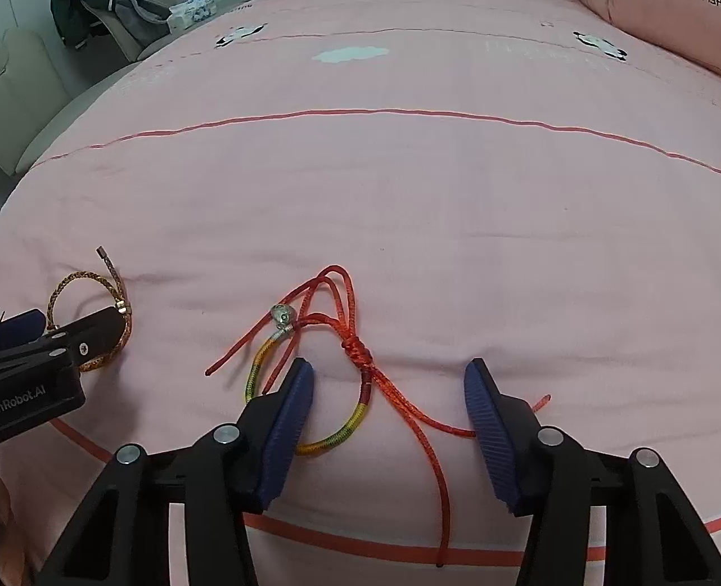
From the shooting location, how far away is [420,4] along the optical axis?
46.3 centimetres

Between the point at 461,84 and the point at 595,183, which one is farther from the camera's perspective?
the point at 461,84

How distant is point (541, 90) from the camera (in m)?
0.226

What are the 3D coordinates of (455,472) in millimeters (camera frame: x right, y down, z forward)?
(29, 56, 94)

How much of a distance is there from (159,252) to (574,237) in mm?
210

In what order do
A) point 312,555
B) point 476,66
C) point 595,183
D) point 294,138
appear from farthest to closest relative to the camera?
point 476,66, point 294,138, point 595,183, point 312,555

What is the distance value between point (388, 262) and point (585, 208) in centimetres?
10.9

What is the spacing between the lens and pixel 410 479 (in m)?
0.095

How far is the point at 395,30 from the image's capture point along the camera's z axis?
1.134 feet

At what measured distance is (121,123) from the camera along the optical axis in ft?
0.973

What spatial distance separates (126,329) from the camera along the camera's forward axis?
0.454ft

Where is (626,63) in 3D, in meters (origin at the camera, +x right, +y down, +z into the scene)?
(0.362, -0.324, 0.292)

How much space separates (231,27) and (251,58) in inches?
12.79

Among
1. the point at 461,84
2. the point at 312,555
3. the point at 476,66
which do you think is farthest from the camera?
the point at 476,66

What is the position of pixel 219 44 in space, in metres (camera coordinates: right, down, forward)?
(-0.239, -0.400, 0.422)

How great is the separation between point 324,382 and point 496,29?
0.492 meters

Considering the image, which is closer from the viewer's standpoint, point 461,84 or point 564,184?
point 564,184

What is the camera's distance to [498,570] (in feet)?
0.244

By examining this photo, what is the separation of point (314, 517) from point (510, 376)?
0.264 ft

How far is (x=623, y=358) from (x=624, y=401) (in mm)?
18

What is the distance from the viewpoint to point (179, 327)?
13.6cm

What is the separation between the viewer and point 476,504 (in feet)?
0.289

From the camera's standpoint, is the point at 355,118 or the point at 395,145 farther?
the point at 355,118
